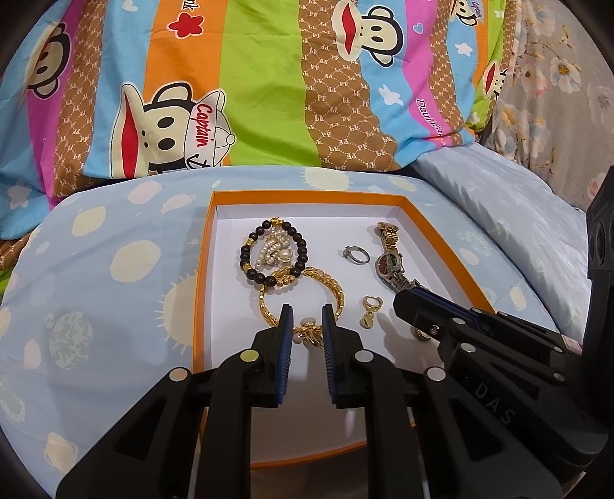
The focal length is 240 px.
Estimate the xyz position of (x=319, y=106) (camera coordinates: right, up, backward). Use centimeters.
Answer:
(2.2, 25.3, -36.3)

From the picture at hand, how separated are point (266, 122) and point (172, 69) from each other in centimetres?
19.6

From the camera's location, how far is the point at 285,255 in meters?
0.179

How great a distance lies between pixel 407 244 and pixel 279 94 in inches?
12.24

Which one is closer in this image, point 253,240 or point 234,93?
point 253,240

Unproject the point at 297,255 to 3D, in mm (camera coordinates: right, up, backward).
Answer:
(-7, -5, -189)

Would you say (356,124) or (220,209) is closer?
(220,209)

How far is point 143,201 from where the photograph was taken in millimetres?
222

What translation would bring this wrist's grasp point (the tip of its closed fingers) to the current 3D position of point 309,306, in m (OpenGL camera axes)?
(0.002, -0.006, -0.033)

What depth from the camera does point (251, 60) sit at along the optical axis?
11.82 inches

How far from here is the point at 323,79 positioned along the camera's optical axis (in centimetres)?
35.3

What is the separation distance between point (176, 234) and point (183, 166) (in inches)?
6.57

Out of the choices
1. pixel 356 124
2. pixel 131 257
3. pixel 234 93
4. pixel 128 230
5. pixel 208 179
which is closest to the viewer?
pixel 131 257

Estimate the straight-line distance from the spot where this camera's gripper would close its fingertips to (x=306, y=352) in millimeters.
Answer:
31

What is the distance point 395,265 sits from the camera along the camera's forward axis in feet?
0.625

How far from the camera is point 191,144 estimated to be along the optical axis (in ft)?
0.978

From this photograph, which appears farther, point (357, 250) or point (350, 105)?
point (350, 105)

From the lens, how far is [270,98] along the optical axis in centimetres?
32.9

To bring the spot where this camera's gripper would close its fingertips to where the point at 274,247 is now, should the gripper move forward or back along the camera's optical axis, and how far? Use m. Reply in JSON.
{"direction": "forward", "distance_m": 0.050}

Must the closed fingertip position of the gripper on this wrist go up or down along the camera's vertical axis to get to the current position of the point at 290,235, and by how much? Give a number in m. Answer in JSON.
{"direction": "up", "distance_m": 0.046}

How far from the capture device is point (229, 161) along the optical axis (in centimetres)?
32.8

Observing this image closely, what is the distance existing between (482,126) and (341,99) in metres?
0.753

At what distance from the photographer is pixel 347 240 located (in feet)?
0.731

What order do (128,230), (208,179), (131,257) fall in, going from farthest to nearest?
(208,179)
(128,230)
(131,257)

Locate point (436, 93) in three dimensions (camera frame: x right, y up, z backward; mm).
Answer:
(364, 437, -481)

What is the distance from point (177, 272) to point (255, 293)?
0.218 ft

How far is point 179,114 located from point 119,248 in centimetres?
23.9
